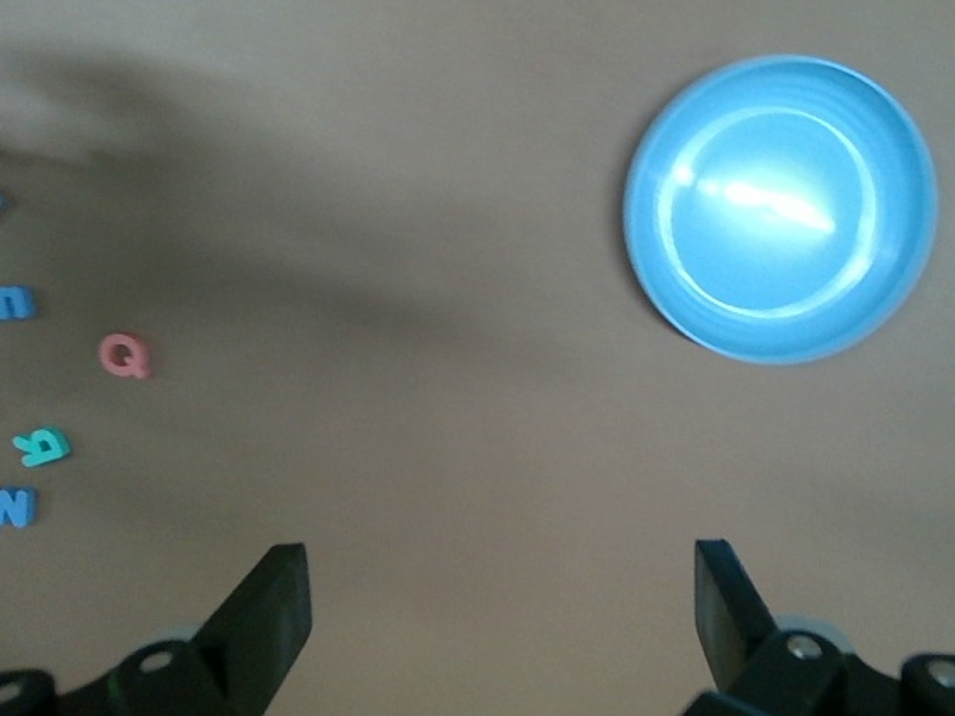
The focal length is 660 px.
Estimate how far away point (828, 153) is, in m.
0.436
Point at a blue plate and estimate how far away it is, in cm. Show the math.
Location: (782, 199)
Edge pixels: (625, 209), (937, 209)
Size in the image = 937 - 625 = 312 px
True size ≈ 20.0 cm
Distance from the camera = focal length * true size / size in the image = 660 * 20.0 / 312 = 42.3 cm
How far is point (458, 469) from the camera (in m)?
0.495
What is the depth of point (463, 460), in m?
0.493
